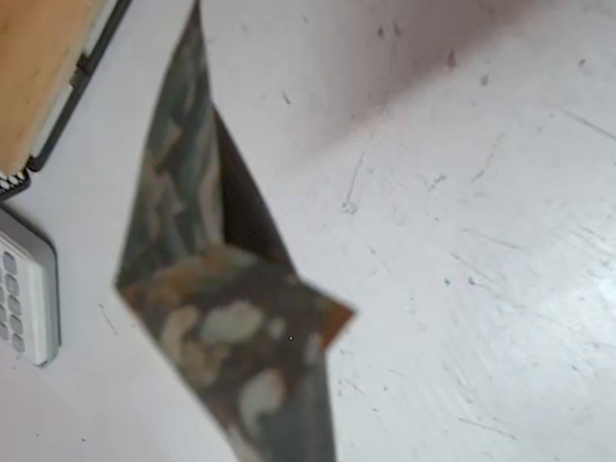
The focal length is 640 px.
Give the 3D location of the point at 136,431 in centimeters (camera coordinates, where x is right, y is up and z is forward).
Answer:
(-9.3, -10.4, 35.6)

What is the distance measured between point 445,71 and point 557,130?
3.2 cm

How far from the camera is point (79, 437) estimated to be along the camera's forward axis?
0.402 metres

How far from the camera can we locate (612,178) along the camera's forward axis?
151 millimetres

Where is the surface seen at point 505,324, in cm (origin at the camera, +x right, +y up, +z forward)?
(6.0, -2.6, 18.6)

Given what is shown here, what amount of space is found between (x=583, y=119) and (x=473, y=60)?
0.030m

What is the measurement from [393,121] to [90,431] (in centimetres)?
29.5

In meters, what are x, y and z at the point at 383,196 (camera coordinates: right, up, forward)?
(0.023, 0.009, 0.192)

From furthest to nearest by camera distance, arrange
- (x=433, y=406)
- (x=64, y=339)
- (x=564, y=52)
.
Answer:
(x=64, y=339) > (x=433, y=406) > (x=564, y=52)

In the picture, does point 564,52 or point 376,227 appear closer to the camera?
point 564,52

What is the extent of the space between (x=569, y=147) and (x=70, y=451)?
0.379 meters

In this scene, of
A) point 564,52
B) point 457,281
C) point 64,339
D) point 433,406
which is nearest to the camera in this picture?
point 564,52

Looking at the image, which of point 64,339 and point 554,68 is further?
point 64,339

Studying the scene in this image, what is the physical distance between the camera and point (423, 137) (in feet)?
0.578

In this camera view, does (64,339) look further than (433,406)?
Yes

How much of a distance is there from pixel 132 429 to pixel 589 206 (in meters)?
0.282

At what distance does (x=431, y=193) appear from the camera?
0.597 feet

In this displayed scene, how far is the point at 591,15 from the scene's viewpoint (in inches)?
5.49

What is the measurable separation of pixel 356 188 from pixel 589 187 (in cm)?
6.9

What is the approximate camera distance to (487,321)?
189 millimetres

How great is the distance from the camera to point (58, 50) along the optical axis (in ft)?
0.726

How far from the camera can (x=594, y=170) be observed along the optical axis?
153 mm

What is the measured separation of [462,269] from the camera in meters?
0.187
